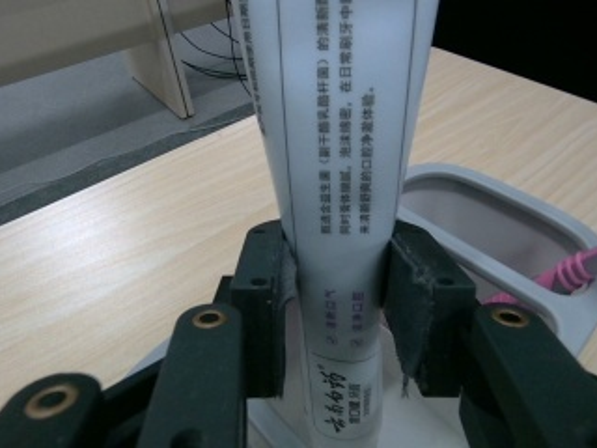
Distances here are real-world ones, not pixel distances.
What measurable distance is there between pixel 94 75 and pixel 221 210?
2004mm

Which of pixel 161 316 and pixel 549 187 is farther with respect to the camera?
pixel 549 187

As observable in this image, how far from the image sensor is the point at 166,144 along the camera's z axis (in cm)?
151.7

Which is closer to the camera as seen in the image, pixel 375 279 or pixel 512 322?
pixel 512 322

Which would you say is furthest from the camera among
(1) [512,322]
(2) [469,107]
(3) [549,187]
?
(2) [469,107]

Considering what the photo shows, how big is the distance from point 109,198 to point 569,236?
12.31 inches

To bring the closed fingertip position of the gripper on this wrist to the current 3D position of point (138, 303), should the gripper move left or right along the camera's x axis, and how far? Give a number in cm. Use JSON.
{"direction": "left", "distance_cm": 11.1}

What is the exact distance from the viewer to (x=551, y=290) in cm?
11.7

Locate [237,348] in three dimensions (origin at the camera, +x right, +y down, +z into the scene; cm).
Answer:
(-0.9, 1.9, 6.2)

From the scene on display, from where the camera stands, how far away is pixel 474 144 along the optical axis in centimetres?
35.4

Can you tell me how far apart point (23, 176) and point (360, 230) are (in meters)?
1.654

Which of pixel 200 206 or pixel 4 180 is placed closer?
pixel 200 206

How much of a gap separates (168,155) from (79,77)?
6.375 feet

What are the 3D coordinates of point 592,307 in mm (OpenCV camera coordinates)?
(79, 22, 107)

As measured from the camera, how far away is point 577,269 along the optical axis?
110 mm

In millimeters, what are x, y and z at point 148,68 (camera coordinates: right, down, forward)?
(-623, -646, 1679)

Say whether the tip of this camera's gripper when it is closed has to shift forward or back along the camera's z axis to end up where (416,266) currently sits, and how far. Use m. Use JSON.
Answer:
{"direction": "back", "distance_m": 0.033}

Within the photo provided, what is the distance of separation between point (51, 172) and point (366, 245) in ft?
5.272

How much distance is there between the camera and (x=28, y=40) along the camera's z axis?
117.2cm

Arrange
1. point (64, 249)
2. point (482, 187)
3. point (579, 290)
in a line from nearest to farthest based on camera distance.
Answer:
point (579, 290), point (482, 187), point (64, 249)

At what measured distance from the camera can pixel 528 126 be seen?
0.370 m

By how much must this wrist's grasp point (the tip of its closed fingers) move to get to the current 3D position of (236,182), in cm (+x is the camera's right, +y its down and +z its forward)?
(-6.2, -4.2, 22.1)

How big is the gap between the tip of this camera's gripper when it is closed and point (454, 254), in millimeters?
38

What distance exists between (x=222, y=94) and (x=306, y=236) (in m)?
1.806

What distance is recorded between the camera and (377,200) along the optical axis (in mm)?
82

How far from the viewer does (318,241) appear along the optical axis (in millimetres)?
87

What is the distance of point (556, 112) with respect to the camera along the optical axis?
15.14 inches
